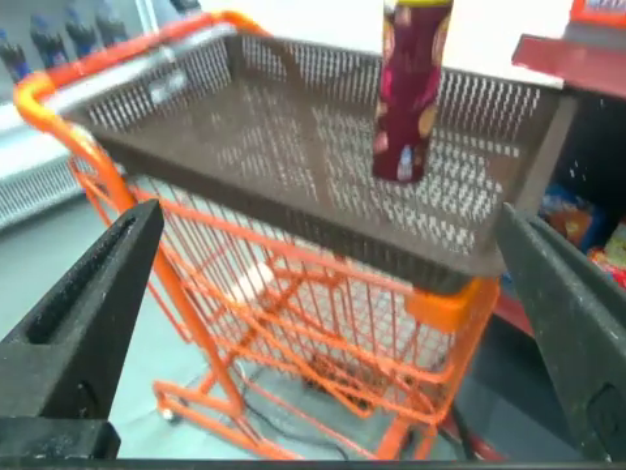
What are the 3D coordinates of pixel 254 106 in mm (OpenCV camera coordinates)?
(-92, -202, 671)

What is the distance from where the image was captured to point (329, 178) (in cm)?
54.3

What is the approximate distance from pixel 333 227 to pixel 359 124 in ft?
0.959

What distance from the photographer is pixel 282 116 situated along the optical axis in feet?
2.133

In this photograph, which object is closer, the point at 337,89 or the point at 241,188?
the point at 241,188

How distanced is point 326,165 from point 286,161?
0.180 feet

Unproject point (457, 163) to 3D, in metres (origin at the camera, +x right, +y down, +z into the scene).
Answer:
(0.181, -0.089, 0.546)

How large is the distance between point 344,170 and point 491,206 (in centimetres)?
17.9

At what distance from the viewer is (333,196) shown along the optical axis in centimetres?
51.5

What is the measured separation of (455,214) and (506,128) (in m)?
0.167

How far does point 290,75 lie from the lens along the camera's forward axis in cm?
70.0

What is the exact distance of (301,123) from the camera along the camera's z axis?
63.3 cm

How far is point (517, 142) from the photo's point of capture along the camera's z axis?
22.10 inches

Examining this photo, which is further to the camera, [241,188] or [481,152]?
[481,152]

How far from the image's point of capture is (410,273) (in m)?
0.364

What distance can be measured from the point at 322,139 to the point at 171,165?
236 mm

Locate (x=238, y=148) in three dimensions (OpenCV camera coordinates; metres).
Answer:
(-0.105, -0.121, 0.594)

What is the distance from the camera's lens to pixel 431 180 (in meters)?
0.525

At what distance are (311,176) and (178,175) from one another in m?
0.173

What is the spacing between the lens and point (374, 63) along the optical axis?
2.022 feet
